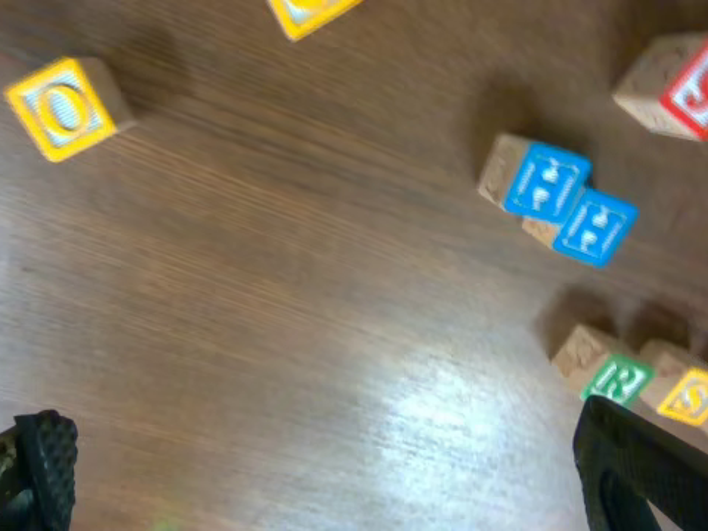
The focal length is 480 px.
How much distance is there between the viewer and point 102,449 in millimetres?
275

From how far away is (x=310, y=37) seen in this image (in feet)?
0.67

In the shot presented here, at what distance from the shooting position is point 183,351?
0.840 ft

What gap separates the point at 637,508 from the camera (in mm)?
77

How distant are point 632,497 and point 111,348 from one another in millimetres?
245

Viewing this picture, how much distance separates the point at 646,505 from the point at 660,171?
22.5 centimetres

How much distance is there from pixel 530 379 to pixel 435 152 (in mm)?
152

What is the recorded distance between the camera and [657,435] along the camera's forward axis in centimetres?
7.8

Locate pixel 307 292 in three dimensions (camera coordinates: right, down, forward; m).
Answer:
(-0.025, 0.014, 0.252)

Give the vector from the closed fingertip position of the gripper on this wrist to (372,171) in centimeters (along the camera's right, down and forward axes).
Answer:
(1.8, -7.9, 13.7)

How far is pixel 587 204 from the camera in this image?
221 millimetres

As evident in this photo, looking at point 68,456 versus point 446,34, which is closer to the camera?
point 68,456

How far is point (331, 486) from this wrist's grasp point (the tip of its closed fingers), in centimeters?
24.1

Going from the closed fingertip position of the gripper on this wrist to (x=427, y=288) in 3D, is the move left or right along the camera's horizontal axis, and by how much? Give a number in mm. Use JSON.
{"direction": "right", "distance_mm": 48}

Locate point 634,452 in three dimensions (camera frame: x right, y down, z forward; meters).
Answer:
(0.044, 0.029, 0.079)

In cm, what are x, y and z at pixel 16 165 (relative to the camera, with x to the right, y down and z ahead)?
(-15.5, -4.6, 20.6)

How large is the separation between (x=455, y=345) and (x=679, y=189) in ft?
0.46

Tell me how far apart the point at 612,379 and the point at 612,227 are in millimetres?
89

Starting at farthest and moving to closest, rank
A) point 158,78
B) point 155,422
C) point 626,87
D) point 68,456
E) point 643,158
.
point 155,422 > point 643,158 > point 626,87 > point 158,78 > point 68,456

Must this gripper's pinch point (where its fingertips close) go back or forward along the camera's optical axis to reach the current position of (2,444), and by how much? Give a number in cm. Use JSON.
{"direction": "back", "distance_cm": 2.4}

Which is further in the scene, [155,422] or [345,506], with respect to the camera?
[345,506]

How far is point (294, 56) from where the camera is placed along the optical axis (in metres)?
0.21

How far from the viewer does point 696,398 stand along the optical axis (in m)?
0.28

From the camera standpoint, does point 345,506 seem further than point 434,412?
Yes

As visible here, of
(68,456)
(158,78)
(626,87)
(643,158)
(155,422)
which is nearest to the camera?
(68,456)

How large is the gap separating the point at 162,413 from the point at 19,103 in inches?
7.09

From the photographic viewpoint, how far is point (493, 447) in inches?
12.38
